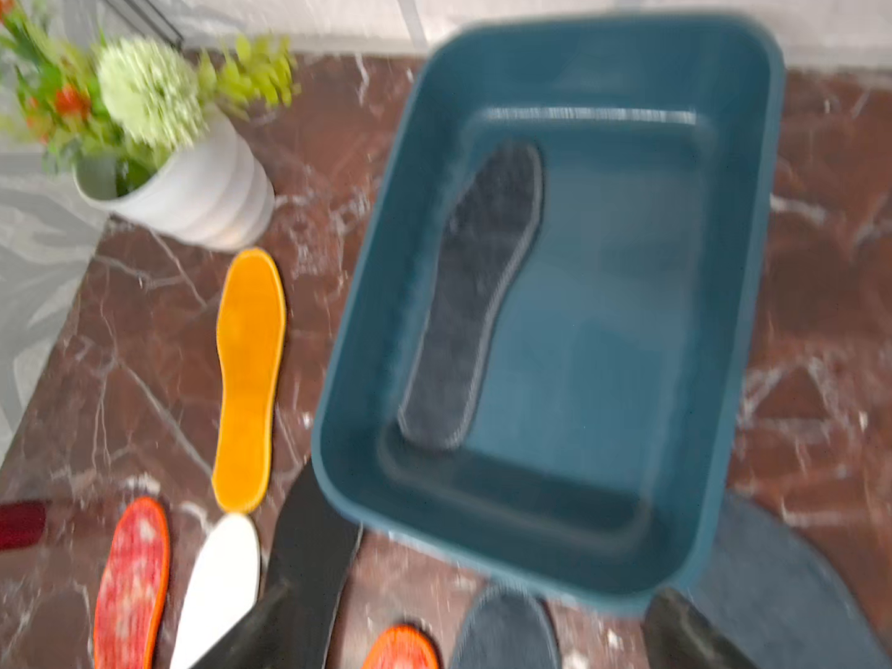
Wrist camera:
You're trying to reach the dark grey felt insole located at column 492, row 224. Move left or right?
right
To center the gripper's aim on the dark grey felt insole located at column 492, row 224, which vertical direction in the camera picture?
up
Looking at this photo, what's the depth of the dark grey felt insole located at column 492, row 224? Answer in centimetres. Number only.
34.4
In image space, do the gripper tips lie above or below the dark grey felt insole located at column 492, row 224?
below
